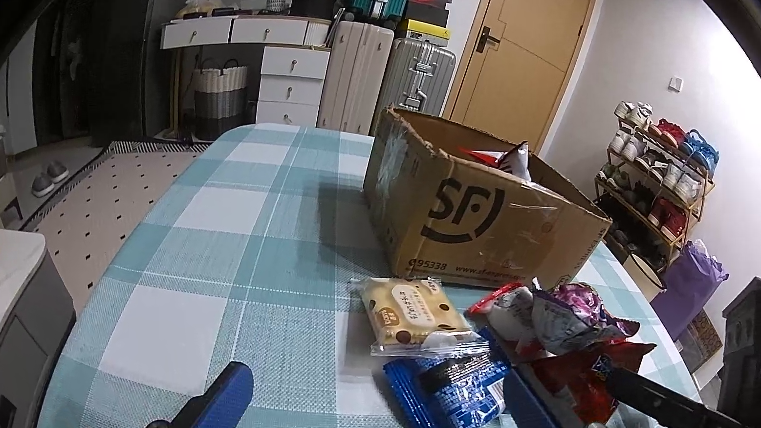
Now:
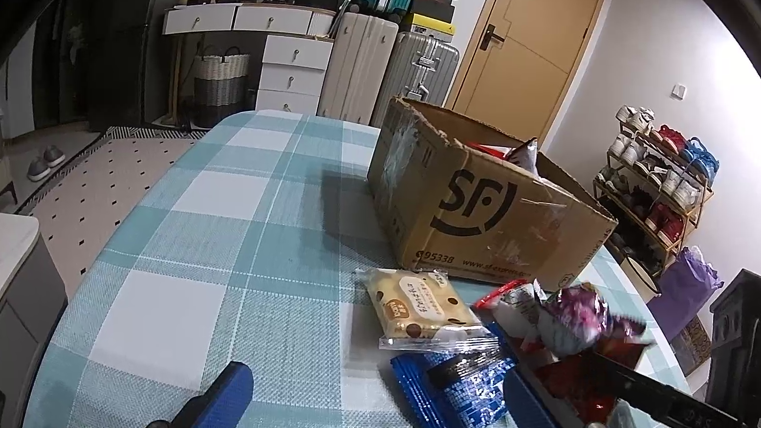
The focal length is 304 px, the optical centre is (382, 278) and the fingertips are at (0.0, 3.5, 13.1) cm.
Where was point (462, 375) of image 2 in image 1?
[452, 379]
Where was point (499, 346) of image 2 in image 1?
[490, 350]
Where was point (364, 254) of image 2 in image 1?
[360, 264]
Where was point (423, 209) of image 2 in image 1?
[414, 218]
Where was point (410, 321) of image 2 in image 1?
[400, 328]
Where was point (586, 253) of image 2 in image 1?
[582, 253]
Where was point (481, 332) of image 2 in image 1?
[471, 336]
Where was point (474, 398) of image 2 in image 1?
[464, 401]
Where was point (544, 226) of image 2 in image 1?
[536, 229]
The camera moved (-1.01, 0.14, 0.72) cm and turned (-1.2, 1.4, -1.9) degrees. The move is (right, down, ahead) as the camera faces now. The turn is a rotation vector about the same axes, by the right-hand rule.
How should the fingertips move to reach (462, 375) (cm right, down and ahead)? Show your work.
In image 1: (452, 379)
Lens distortion: small
With the camera's turn undone = (452, 379) rotated by (1.2, -1.4, 1.9) degrees = (441, 374)
Parallax in x = 441 - 462 = -21 px
Pixels from centre = 441 - 382 = 59 px
Depth = (focal length × move right - pixels from centre × move ahead) / parallax = (304 × (-1.01) - 59 × 0.72) / (-21) = (-307.04 - 42.48) / (-21) = -349.52 / (-21) = 16.6 cm
Right of the camera ≈ 4.7 cm
Down from the camera ≈ 5.7 cm
From the fingertips = (right, down, depth) - fingertips = (4.7, 5.7, 16.6) - (0.0, 3.5, 13.1) = (4.7, 2.2, 3.5) cm
Would the fingertips close on that exact spot? no
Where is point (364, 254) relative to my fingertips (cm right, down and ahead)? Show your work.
In image 1: (360, 264)
Lens distortion: small
With the camera's turn undone = (360, 264) rotated by (1.2, -1.4, 1.9) degrees = (353, 257)
Parallax in x = 353 - 364 = -11 px
Pixels from centre = 353 - 382 = -29 px
Depth = (focal length × move right - pixels from centre × move ahead) / parallax = (304 × (-1.01) - (-29) × 0.72) / (-11) = (-307.04 - (-20.88)) / (-11) = -286.16 / (-11) = 26.0 cm
Right of the camera = (x - centre x) × depth / focal length = (364 - 382) × 26.0 / 304 = -1.5 cm
Down from the camera = (y - centre y) × depth / focal length = (254 - 278) × 26.0 / 304 = -2.1 cm
From the fingertips = (right, down, depth) - fingertips = (-1.5, -2.1, 26.0) - (0.0, 3.5, 13.1) = (-1.5, -5.6, 12.9) cm
Would the fingertips close on that exact spot? no
